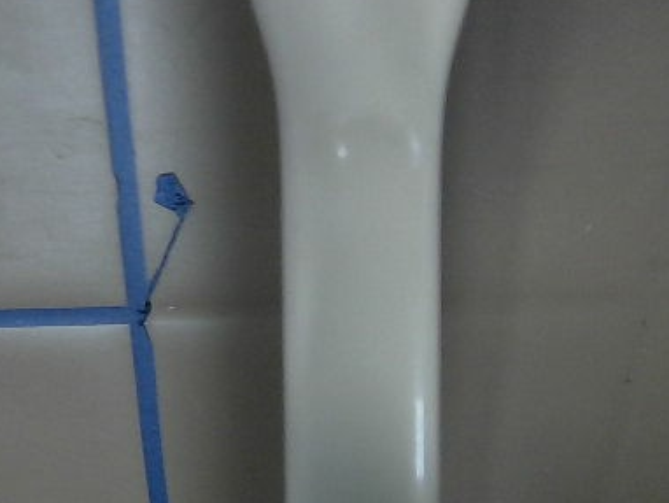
(1) How far does the camera sit from point 401,163 (cm)?
Solution: 12.9 centimetres.
(2) Which one is closer to the lens, point 228,18 or point 375,277, in this image?
Solution: Point 375,277.
(3) Say which is more distant from the camera: point 403,86 or point 51,391.
Solution: Point 51,391.
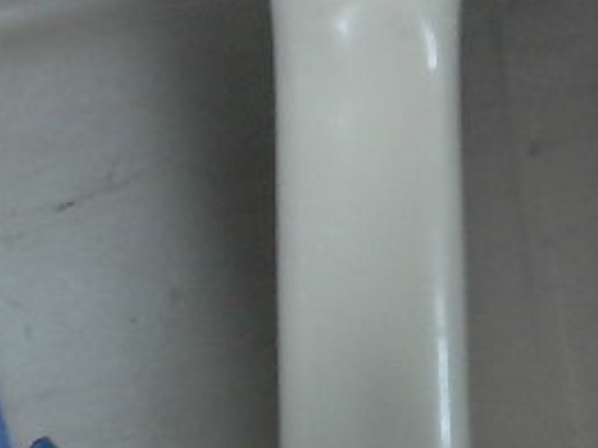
(4) How far does the camera sit from point 364,112 (cm)?
Solution: 11.9 centimetres.
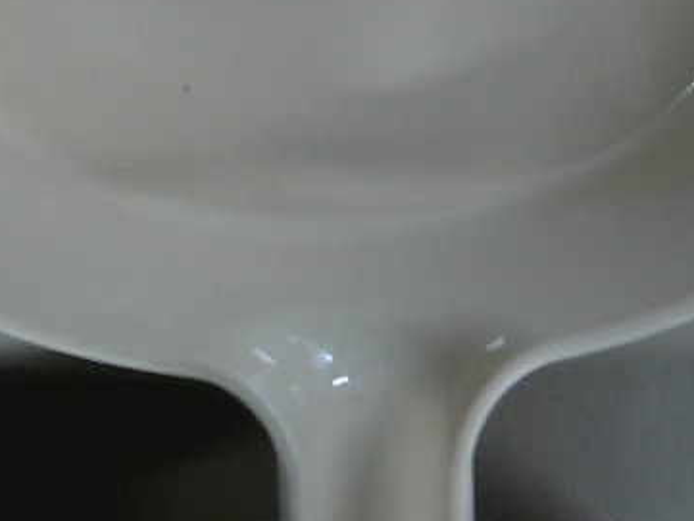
(5) How far does the camera sit from point 439,89 (cm)?
Solution: 19.0 centimetres.
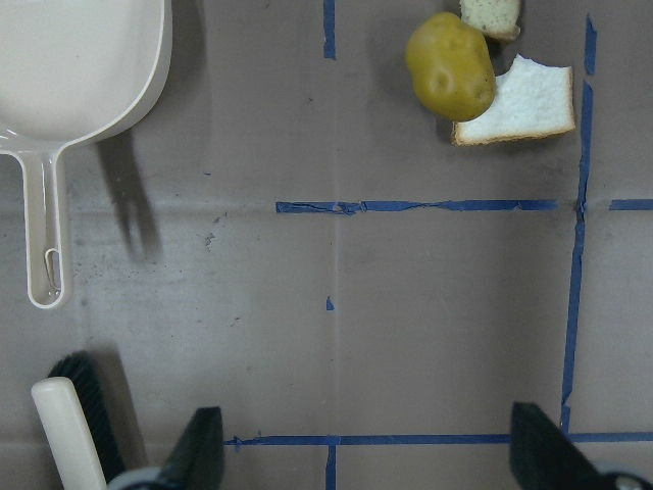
(6) How far does the camera sit from point 215,199 (cm)?
Solution: 45.0 centimetres.
